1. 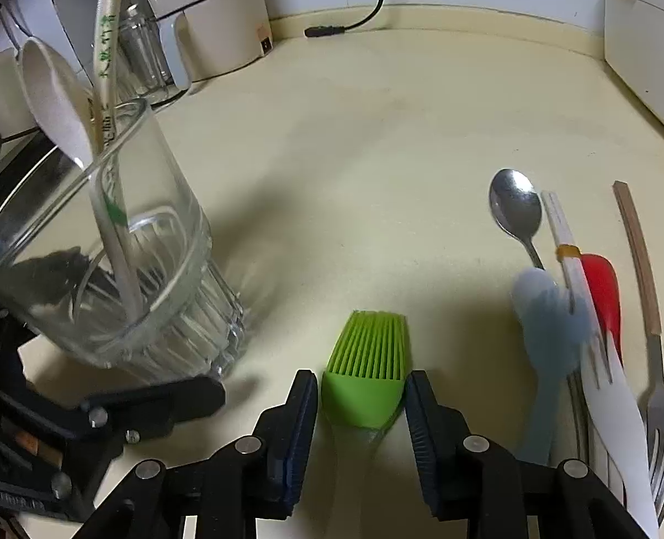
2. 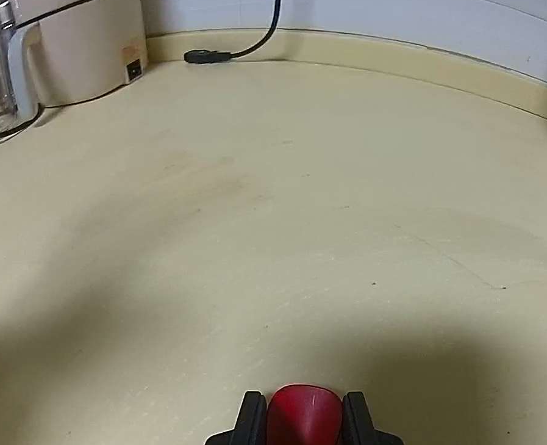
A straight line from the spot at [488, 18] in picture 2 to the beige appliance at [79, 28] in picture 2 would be 17.8in long.
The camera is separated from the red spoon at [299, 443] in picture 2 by 4.0in.
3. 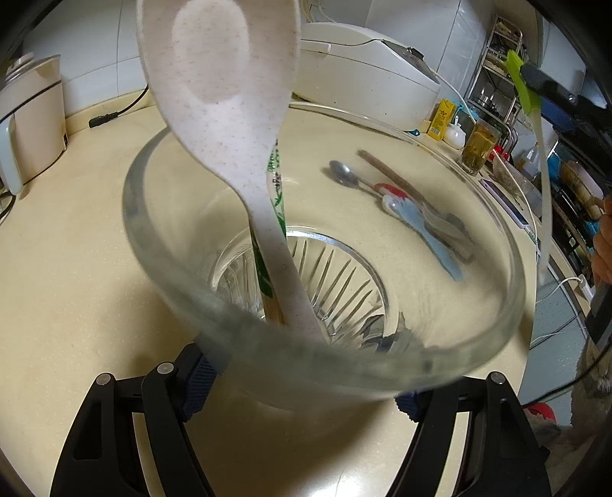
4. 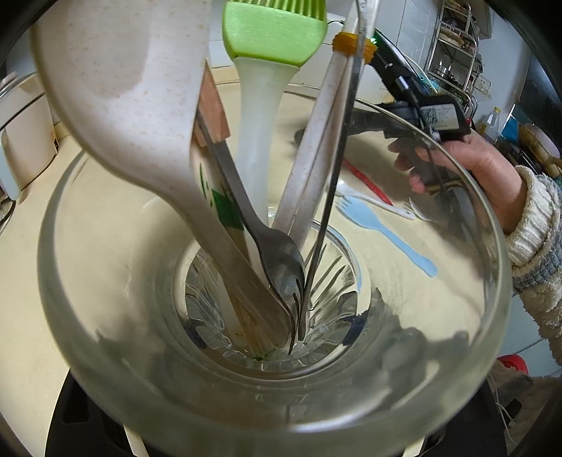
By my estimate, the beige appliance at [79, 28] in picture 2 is 13.8in from the camera.
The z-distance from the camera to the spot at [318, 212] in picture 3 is 7.9in.
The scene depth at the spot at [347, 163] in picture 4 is 9.0in.
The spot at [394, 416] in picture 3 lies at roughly 4.2in from the camera.
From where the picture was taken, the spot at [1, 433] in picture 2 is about 4.3in away.
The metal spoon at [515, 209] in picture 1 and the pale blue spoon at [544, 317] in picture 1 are 2.2in apart.
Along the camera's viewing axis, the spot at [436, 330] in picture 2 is 5.5in out.
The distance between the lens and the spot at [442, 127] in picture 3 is 20.0in.
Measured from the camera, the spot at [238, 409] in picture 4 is 3.3in away.
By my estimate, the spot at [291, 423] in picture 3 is 3.9in from the camera.
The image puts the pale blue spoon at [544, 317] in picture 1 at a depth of 4.8in.
